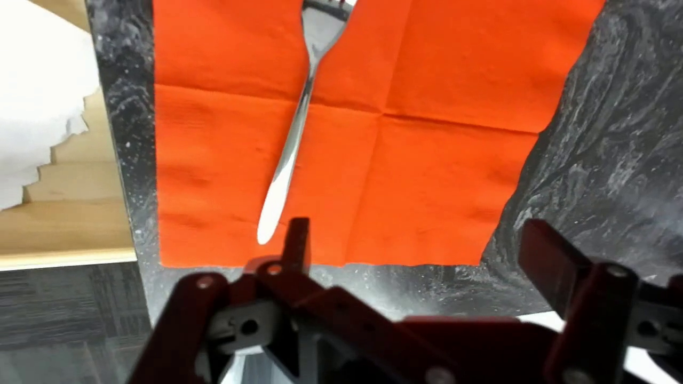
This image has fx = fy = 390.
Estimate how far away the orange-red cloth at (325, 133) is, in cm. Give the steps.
Physical size ≈ 25.0 cm
Edges: (156, 133), (537, 133)
Apparent size = 537 − 156 = 381 px
Distance = focal length × physical size ÷ apparent size = 390 × 25.0 ÷ 381 = 25.6 cm
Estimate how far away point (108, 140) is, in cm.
36.0
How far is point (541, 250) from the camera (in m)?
0.14
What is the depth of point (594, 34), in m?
0.25
